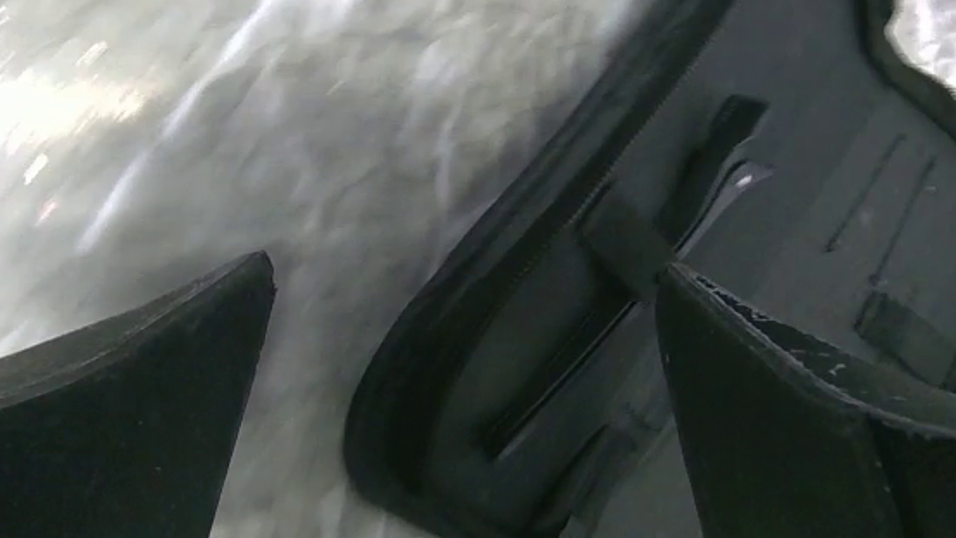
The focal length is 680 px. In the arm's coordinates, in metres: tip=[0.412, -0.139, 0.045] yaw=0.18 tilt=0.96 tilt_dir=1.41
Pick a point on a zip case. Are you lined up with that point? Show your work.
Zip case: pixel (757, 143)
Where the gripper would land, going straight down: (437, 268)
Error right in the picture ≈ 0.101 m
Error up in the picture ≈ 0.035 m
Picture right, in the arm's axes = (cos(yaw), sin(yaw)) = (cos(0.18), sin(0.18)) = (0.984, 0.179)
Picture up, in the arm's axes = (-sin(yaw), cos(yaw)) = (-0.179, 0.984)
Move = error right · picture right + error up · picture up = 0.101 · (0.984, 0.179) + 0.035 · (-0.179, 0.984) = (0.093, 0.053) m
Goal = tip + move = (0.412, -0.139) + (0.093, 0.053) = (0.505, -0.086) m
Distance to move = √(0.093² + 0.053²) = 0.107 m
Lined up (within 0.02 m)? 0.107 ≥ 0.02, so no
